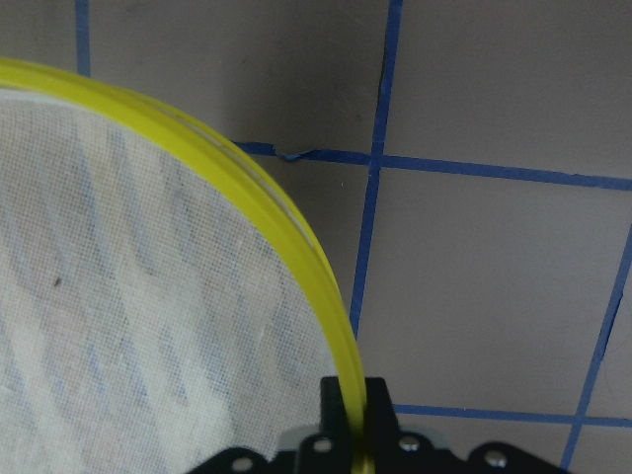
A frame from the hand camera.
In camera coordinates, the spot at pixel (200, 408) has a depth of 7in.
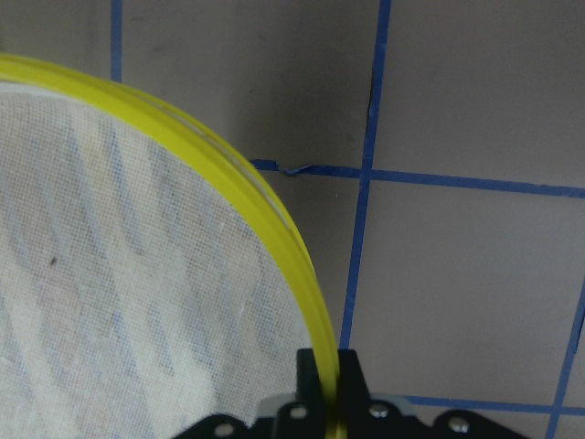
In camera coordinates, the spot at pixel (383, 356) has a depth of 17in.
